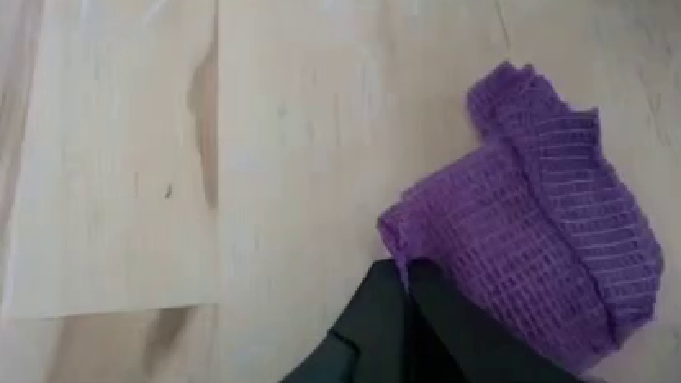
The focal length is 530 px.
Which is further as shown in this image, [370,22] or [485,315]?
[370,22]

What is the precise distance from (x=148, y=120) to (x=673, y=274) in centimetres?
12.0

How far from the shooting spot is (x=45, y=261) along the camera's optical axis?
109mm

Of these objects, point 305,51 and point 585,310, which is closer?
point 585,310

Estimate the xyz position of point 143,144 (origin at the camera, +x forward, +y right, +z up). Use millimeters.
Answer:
(119, -44, 10)

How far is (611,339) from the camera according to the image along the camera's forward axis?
0.098 m

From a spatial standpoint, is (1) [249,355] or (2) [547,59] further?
(2) [547,59]

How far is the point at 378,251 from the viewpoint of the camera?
0.111 m

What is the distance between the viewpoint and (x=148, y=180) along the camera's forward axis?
0.116m

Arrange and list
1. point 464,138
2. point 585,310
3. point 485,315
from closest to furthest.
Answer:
point 485,315 < point 585,310 < point 464,138

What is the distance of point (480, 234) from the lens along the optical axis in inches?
4.12

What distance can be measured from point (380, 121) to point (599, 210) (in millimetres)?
51

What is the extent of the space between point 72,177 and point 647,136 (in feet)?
0.428

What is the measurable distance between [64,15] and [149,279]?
7.1cm

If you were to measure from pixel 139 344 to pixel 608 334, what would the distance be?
90 mm

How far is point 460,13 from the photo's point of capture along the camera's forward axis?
133mm

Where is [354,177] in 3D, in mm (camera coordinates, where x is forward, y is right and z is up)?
(117, 3, 3)

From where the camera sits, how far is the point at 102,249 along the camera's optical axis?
0.110 m

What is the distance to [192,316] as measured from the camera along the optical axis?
0.106m

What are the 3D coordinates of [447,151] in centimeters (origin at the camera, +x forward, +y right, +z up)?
(11.9, 2.4, 0.9)

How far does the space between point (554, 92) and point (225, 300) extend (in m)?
0.085

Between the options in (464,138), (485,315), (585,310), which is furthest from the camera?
(464,138)

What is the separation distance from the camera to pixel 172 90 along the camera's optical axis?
0.406 feet
